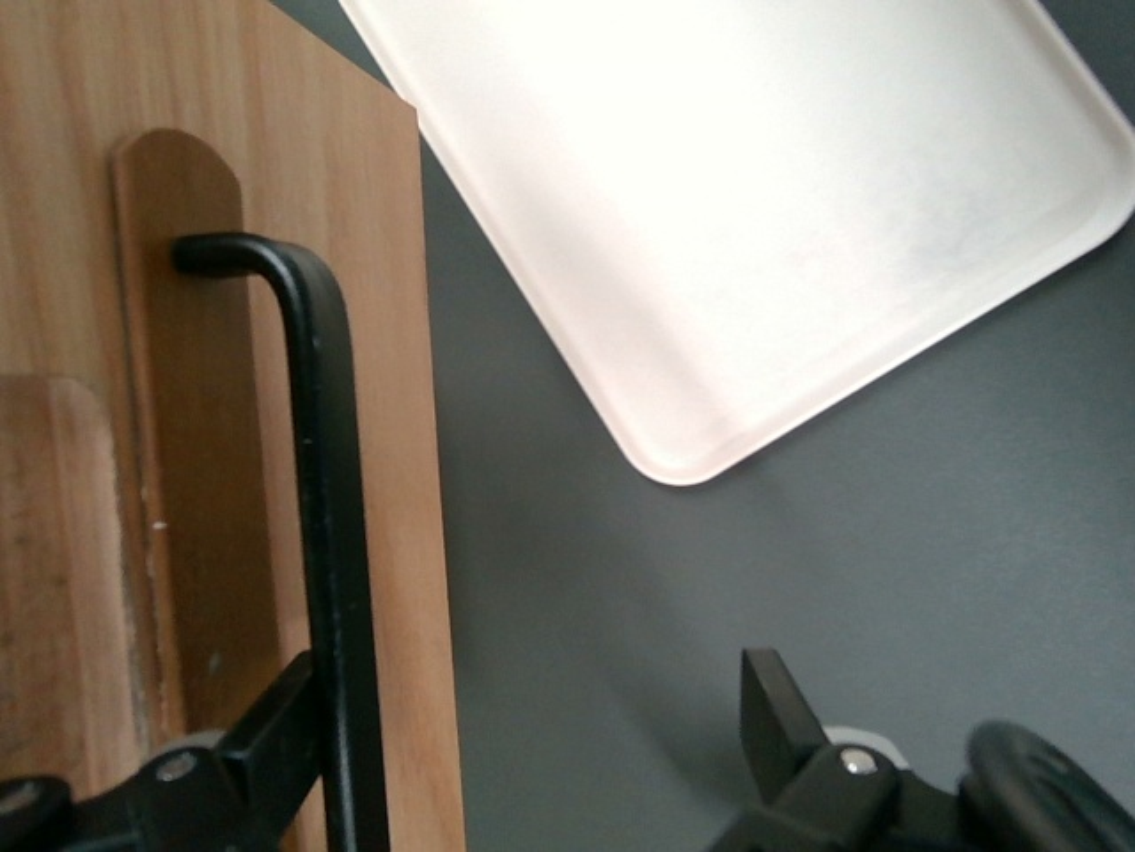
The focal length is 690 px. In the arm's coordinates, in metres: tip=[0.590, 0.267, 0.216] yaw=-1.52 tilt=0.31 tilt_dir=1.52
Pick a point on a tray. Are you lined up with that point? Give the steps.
Tray: pixel (763, 197)
Where the gripper would land: (689, 482)
Offset right in the picture ≈ 0.039 m
Offset up in the picture ≈ 0.149 m
Picture right, in the arm's axes = (cos(yaw), sin(yaw)) = (cos(-1.52), sin(-1.52)) = (0.051, -0.999)
Picture up, in the arm's axes = (-sin(yaw), cos(yaw)) = (0.999, 0.051)
Move = offset right × picture right + offset up × picture up = 0.039 × (0.051, -0.999) + 0.149 × (0.999, 0.051) = (0.151, -0.031) m
Target = tip + move = (0.590, 0.267) + (0.151, -0.031) = (0.741, 0.236) m
Length of the move = √(0.151² + (-0.031)²) = 0.154 m
Lined up (within 0.02 m)? 0.154 ≥ 0.02, so no
